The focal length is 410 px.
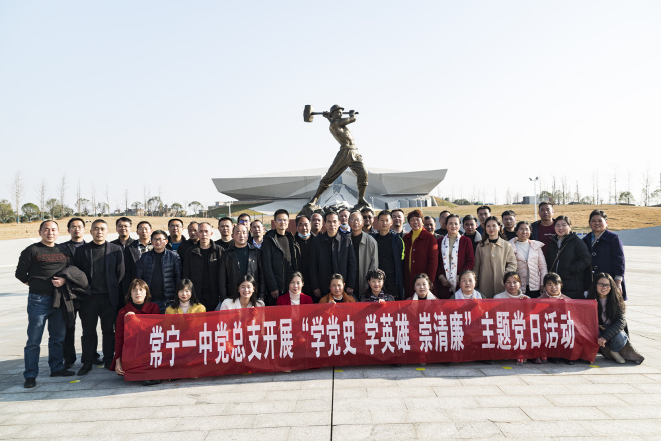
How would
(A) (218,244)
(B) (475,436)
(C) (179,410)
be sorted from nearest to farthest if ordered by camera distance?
(B) (475,436), (C) (179,410), (A) (218,244)

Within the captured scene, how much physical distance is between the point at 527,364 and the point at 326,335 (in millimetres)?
2017

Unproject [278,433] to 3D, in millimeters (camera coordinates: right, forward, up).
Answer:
(-343, 2684, -1406)

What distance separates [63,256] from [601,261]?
5702 millimetres

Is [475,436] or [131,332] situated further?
[131,332]

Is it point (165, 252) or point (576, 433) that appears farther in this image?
point (165, 252)

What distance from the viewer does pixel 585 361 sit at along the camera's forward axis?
13.3 feet

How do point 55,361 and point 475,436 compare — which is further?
point 55,361

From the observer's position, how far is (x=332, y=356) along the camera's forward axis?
13.0 ft

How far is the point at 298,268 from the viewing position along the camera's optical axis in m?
4.64

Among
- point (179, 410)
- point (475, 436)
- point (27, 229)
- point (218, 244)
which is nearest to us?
point (475, 436)

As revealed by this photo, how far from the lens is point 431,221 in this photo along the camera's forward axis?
544 centimetres

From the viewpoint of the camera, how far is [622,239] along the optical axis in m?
23.7

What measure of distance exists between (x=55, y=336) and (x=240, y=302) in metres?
1.86

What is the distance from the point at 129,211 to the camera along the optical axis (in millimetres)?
61375

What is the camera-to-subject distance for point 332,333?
3984mm

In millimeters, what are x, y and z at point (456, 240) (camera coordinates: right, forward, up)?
(1451, 4684, -236)

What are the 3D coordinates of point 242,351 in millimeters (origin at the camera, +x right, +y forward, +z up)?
(-833, 3863, -1244)

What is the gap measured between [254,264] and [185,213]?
2594 inches

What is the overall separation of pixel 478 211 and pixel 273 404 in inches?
151

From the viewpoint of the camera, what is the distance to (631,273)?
1073cm

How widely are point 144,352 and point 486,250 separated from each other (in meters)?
3.72

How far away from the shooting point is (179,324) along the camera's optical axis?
385 cm
